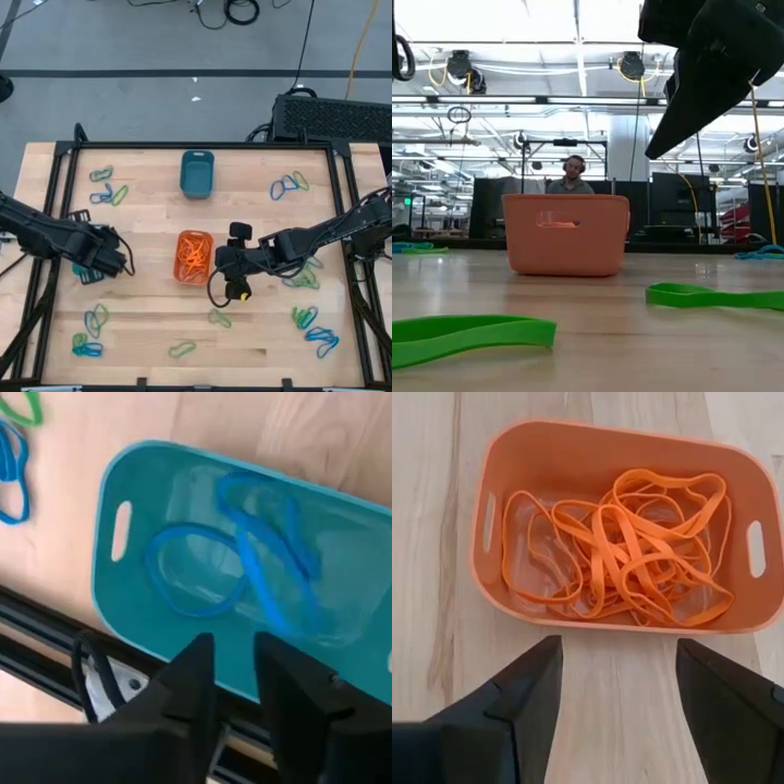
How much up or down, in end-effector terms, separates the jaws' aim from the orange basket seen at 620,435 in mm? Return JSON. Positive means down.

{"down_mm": -67}

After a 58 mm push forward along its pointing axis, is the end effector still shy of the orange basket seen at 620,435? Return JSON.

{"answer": true}

